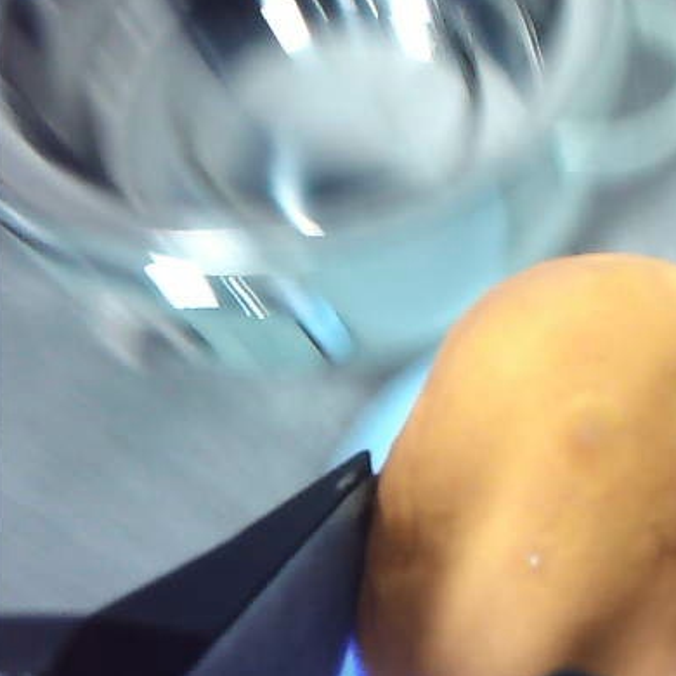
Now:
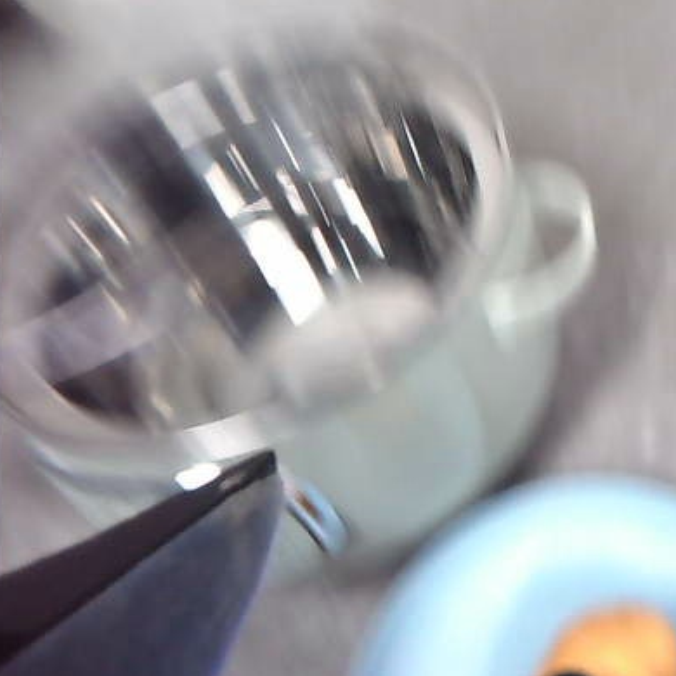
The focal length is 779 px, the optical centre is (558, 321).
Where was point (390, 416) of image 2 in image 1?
[428, 254]
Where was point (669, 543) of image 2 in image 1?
hidden
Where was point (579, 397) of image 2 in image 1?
[599, 228]
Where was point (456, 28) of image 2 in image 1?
out of view
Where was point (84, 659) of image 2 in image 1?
on the gripper
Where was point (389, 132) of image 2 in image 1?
out of view
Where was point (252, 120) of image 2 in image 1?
out of view
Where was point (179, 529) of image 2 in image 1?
on the gripper
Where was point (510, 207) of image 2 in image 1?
[605, 22]
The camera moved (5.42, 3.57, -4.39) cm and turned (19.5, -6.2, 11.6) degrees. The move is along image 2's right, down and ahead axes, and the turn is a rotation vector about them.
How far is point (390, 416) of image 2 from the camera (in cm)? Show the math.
Match in image 1: (428, 254)
Lens distortion: small
With the camera's turn undone = (428, 254) rotated by (-19.5, 6.2, -11.6) degrees = (527, 541)
Shift in x = 527 - 390 = 137 px
Pixels from centre = 527 - 558 = -31 px
Depth = (focal length * move right - pixels from centre * move ahead) / shift = (779 * 5.42 - (-31) * (-4.39)) / 137 = (4222.18 - 136.09) / 137 = 4086.09 / 137 = 29.8 cm
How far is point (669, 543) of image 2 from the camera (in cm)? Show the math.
Match in image 1: hidden, so can't triangulate
Estimated depth: about 35.6 cm
